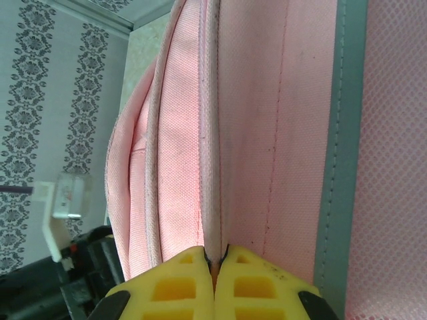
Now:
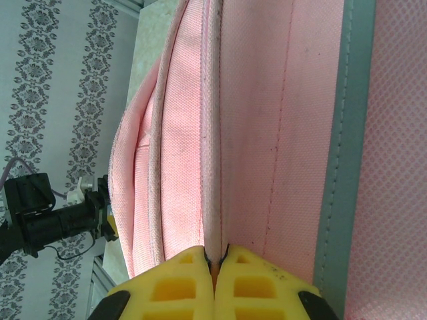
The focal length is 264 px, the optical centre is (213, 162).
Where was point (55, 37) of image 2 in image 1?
[47, 61]
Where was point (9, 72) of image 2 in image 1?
[3, 95]
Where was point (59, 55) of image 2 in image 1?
[52, 78]
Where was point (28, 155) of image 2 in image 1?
[21, 174]
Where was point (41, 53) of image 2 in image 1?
[34, 76]
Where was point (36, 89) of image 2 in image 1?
[29, 111]
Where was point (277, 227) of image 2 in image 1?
moved
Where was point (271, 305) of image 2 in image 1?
on the gripper
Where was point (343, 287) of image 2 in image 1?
moved
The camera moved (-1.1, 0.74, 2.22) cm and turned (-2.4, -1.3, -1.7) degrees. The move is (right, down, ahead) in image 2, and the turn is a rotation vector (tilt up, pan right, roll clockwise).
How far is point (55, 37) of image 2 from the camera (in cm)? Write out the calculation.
Same point in image 1: (47, 61)
Lens distortion: small
Without the rotation = (47, 61) rotated by (2.4, 1.3, 1.7) degrees = (56, 45)
Parallax in y = 45 - 37 = 8 px, too small to triangulate
Depth by eye: about 61.3 cm
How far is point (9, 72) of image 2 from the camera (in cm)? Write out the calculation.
Same point in image 1: (3, 95)
Lens distortion: small
Without the rotation = (3, 95) rotated by (2.4, 1.3, 1.7) degrees = (12, 78)
Parallax in y = 78 - 72 = 6 px, too small to triangulate
Depth by eye: about 56.8 cm
